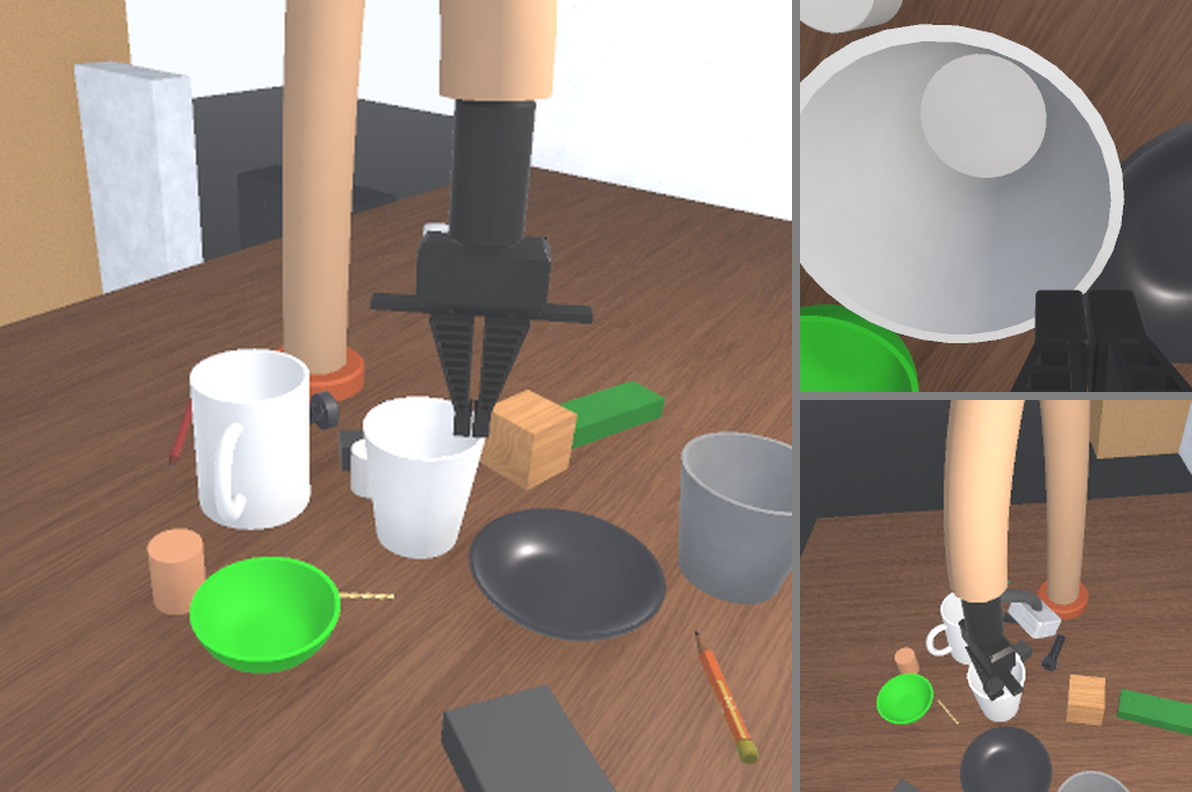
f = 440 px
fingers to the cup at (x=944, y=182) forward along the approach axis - 82 mm.
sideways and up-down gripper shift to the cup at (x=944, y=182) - 47 mm left / 2 mm up.
